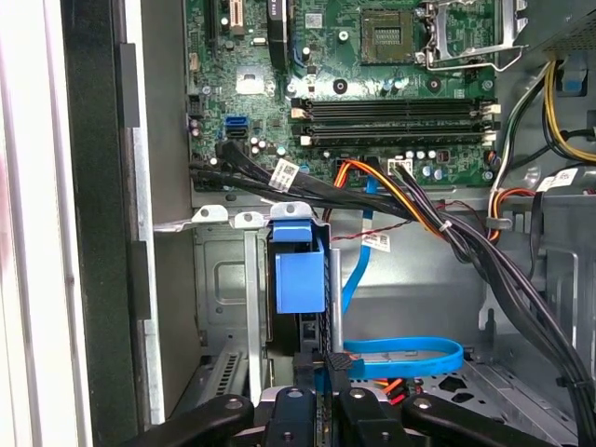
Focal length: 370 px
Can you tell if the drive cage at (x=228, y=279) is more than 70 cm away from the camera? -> no
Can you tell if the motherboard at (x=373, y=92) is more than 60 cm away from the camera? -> no
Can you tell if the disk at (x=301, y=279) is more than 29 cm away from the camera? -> no
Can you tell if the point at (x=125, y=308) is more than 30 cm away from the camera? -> no
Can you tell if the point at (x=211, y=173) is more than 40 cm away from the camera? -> no
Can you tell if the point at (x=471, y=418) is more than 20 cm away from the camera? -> no
